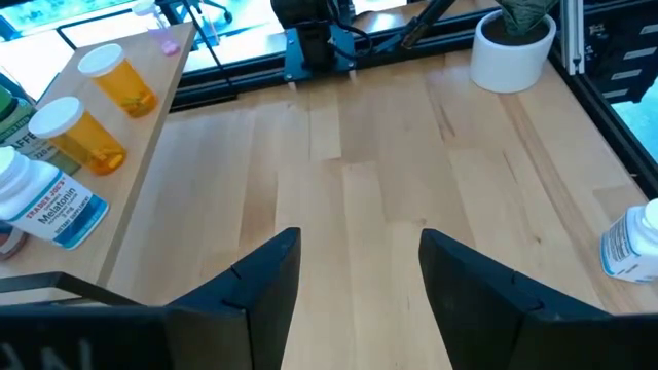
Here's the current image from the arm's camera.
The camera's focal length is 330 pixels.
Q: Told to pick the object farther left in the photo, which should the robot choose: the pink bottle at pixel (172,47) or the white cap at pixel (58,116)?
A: The white cap.
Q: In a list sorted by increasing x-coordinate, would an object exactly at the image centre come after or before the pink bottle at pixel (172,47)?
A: After.
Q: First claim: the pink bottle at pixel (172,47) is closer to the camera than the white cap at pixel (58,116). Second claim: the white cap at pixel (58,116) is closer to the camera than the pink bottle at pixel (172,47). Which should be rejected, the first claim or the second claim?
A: The first claim.
